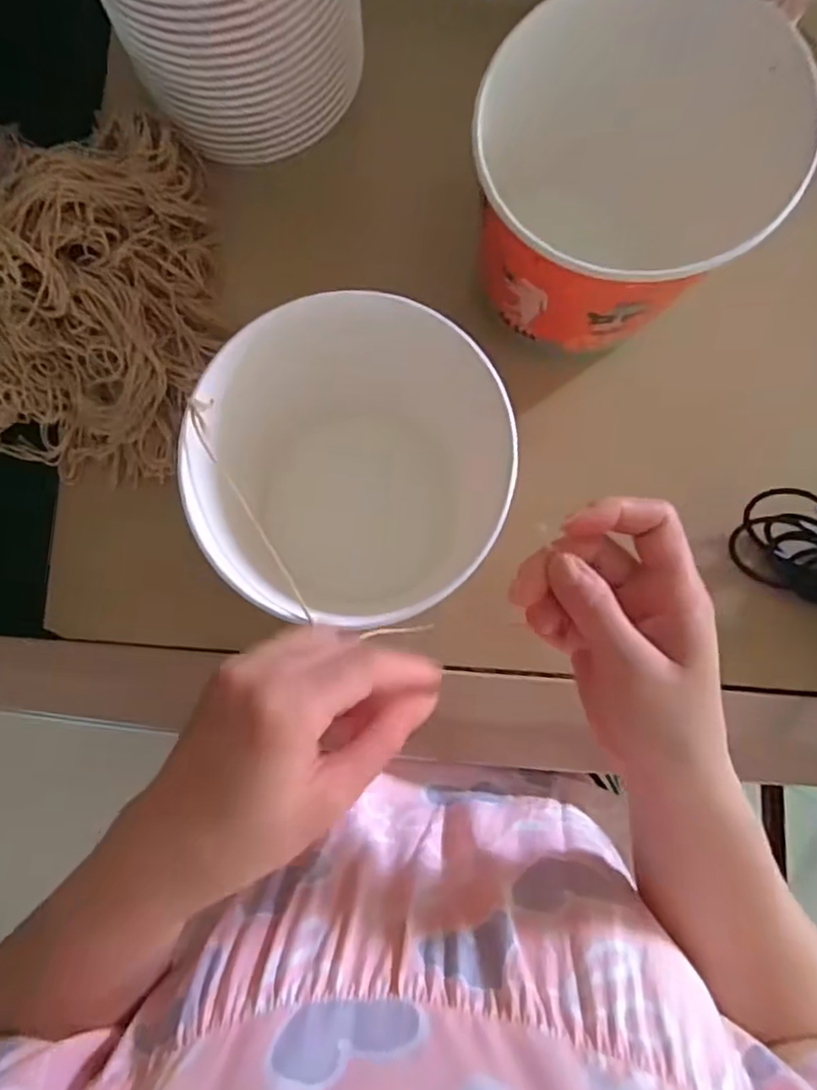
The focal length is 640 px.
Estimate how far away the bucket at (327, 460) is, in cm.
38.4
